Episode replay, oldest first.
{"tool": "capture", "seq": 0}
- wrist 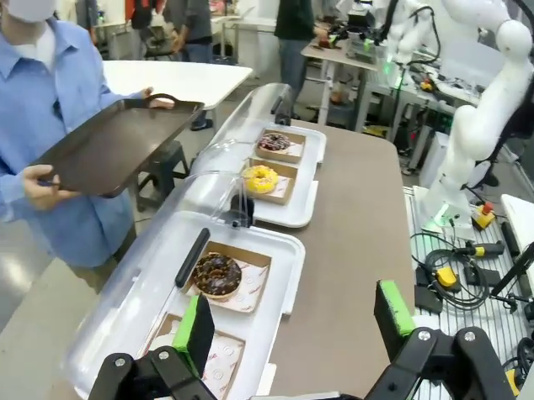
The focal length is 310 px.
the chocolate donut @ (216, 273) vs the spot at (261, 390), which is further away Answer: the chocolate donut @ (216, 273)
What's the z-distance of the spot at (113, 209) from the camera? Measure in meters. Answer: 0.813m
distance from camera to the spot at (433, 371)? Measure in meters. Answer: 0.085m
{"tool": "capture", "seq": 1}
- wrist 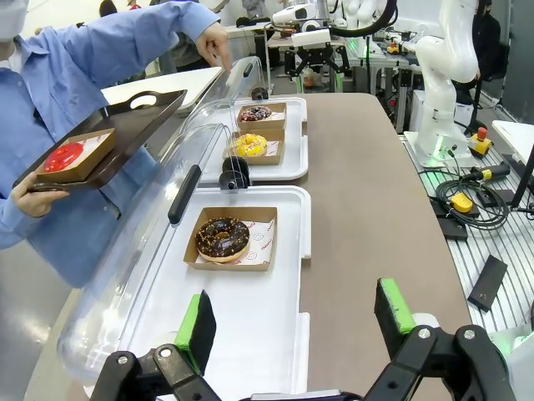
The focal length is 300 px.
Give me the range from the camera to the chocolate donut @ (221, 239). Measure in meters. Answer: 0.498m
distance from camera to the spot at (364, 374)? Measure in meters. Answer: 0.333m
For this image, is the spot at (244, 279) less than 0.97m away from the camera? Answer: yes
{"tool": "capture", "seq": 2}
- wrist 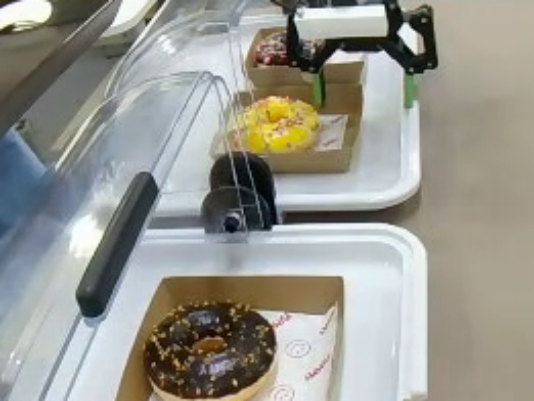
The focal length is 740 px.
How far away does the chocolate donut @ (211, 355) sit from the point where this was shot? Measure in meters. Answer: 0.494m
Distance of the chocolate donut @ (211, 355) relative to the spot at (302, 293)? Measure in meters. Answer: 0.090m
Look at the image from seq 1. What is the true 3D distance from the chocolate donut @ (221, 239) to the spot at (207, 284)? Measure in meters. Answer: 0.079m
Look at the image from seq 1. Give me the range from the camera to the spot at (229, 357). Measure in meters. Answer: 0.370m
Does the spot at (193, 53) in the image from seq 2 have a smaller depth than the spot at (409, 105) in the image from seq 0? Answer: yes
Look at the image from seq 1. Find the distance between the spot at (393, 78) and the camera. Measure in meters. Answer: 2.426m
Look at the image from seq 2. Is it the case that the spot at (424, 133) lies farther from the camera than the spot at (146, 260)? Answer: yes
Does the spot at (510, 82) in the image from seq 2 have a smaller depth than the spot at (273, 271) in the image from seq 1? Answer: no
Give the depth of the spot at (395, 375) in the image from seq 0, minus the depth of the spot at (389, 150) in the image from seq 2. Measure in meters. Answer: -0.648m
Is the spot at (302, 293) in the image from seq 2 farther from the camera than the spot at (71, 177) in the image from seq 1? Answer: yes
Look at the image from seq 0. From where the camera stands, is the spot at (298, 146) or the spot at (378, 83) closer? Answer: the spot at (298, 146)
